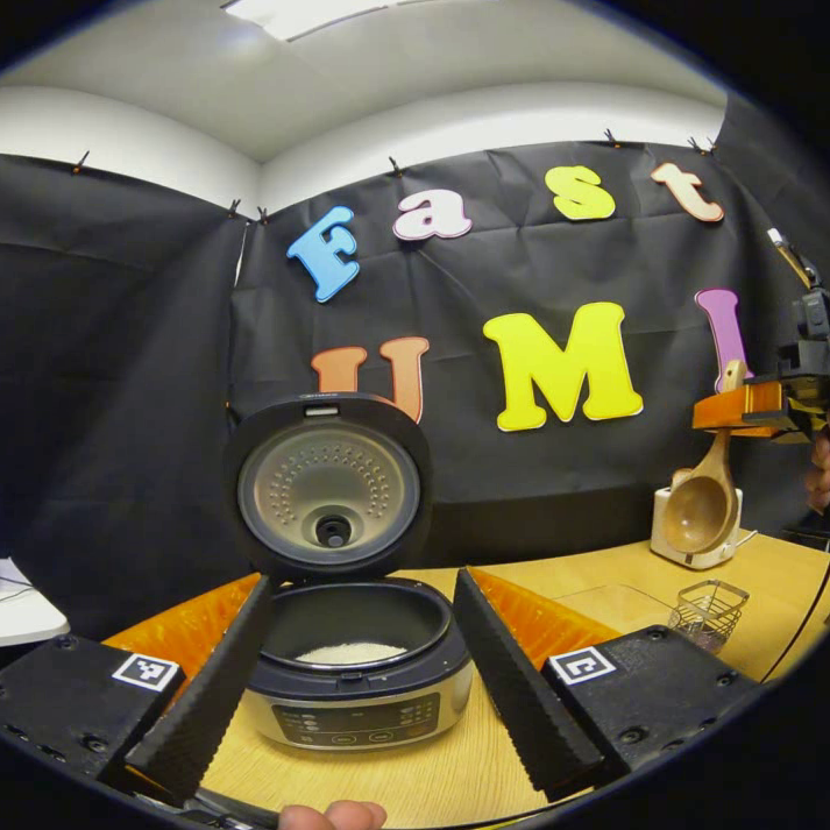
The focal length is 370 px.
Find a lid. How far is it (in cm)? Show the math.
Position in the image: (325, 454)
Edges: (228, 491), (429, 480)
Apparent size = √((429 - 228)² + (491 - 480)²) = 201 px
Real size ≈ 21.1 cm
Depth = focal length · real size / apparent size = 370 · 21.1 / 201 = 38.8 cm
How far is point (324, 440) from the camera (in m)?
0.360
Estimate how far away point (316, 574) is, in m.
0.391
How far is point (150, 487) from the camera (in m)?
0.810
